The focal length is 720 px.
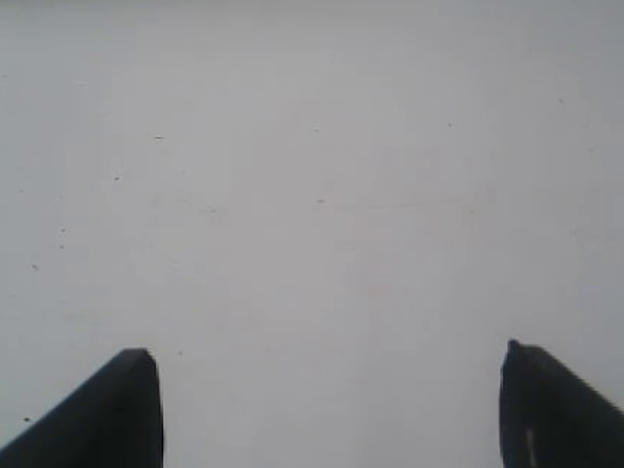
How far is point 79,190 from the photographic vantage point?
355mm

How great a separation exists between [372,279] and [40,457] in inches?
9.56

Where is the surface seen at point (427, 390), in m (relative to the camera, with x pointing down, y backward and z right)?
(0.062, -0.287, 0.046)

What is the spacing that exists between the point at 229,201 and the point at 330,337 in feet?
0.29

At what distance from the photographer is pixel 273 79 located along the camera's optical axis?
0.41 metres

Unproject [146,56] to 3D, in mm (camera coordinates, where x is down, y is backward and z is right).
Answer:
(-107, -429, -99)

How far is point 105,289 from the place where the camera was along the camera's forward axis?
1.047ft

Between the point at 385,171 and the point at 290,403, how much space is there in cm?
13.3

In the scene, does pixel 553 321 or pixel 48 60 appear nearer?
pixel 553 321

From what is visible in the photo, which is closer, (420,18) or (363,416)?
(363,416)

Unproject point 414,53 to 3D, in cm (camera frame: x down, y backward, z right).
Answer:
(-11.0, -43.2, 6.2)

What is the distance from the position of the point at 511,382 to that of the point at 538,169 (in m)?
0.27

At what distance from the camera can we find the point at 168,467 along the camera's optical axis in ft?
0.89

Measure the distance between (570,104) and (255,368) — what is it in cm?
23.3

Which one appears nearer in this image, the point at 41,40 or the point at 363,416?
the point at 363,416

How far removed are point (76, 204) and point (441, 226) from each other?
176 millimetres

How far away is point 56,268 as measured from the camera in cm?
32.6

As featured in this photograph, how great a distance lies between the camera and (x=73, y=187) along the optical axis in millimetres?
357

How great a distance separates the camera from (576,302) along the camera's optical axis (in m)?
0.31

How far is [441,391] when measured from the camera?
28.7 centimetres

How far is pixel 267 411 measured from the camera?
283 millimetres
